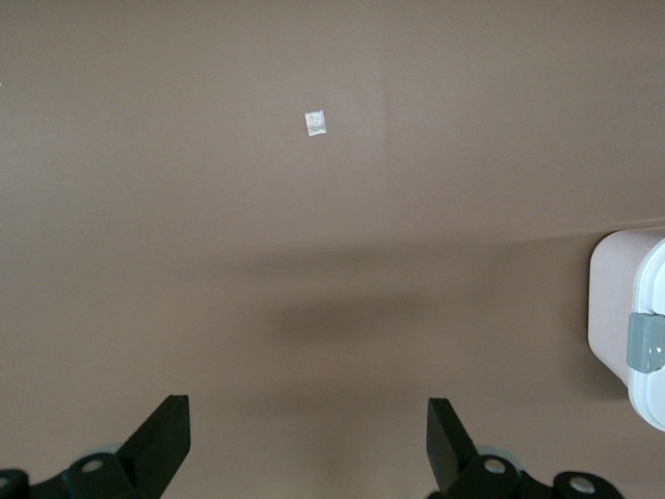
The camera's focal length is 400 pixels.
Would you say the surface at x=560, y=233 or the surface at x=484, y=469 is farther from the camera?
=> The surface at x=560, y=233 is further.
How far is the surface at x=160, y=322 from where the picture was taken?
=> I'd say 24.0 inches.
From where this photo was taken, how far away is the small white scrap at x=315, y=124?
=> Around 21.6 inches.
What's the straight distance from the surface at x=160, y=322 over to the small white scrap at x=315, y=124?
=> Just about 14.7 inches.
